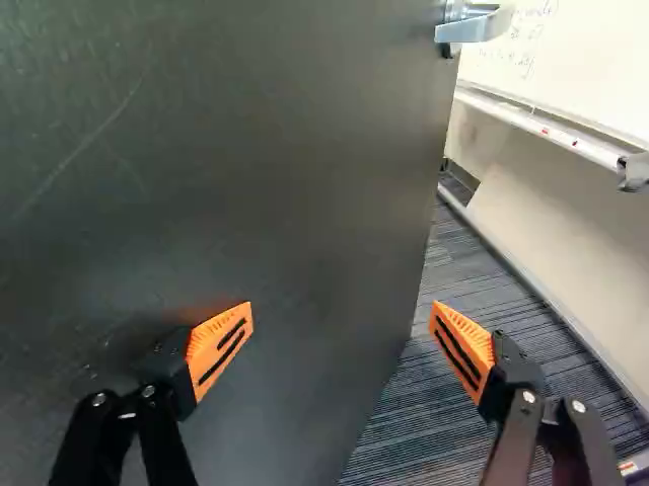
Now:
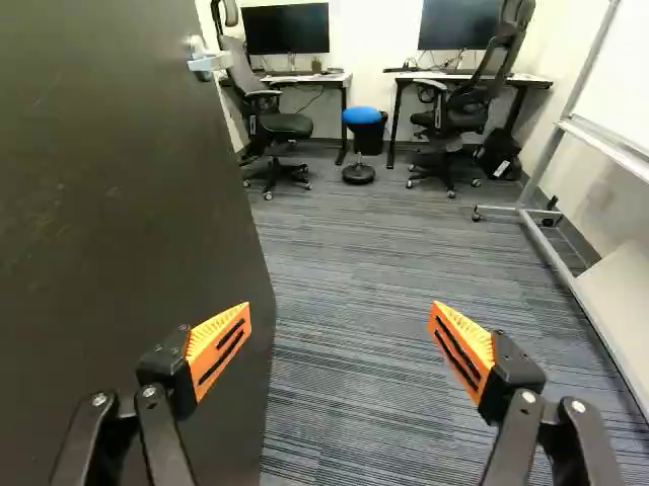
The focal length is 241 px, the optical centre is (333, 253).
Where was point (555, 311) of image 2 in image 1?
[458, 238]
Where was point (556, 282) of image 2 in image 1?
[453, 216]
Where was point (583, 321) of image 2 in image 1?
[479, 239]
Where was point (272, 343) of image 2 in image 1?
hidden
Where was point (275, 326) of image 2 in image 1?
hidden
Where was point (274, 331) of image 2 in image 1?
hidden
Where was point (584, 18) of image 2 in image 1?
out of view
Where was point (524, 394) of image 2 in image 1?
on the gripper
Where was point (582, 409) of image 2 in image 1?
on the gripper
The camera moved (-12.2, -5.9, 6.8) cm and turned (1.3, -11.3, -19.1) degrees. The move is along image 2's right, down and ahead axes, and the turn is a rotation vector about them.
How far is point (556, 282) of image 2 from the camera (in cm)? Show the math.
In image 1: (453, 216)
Lens distortion: small
With the camera's turn undone = (453, 216) rotated by (-1.3, 11.3, 19.1) degrees = (524, 272)
Disparity in x = 524 - 556 = -32 px
Pixels from centre = 524 - 333 = 191 px
Depth = (focal length * move right - pixels from centre * move ahead) / disparity = (241 * (-12.2) - 191 * 6.8) / (-32) = (-2940.2 - 1298.8) / (-32) = -4239 / (-32) = 132.5 cm
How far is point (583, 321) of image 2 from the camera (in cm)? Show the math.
In image 1: (479, 239)
Lens distortion: too large to triangulate
Depth ≈ 111.8 cm
